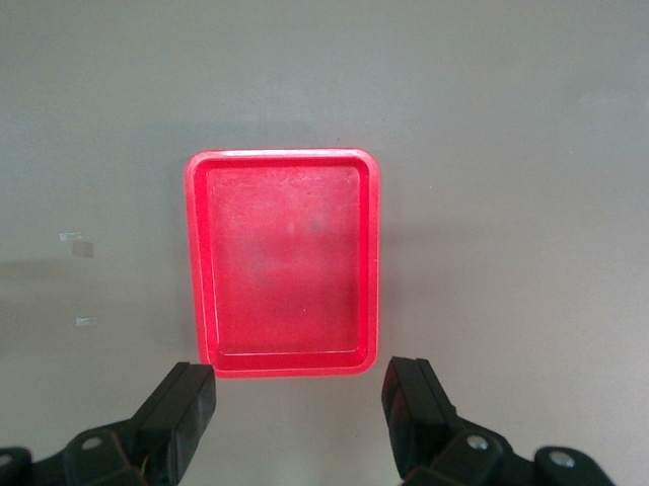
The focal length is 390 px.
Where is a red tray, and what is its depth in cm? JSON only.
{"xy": [282, 222], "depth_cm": 57.1}
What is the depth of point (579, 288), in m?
0.606
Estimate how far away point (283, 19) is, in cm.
52.2
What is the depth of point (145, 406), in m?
0.187
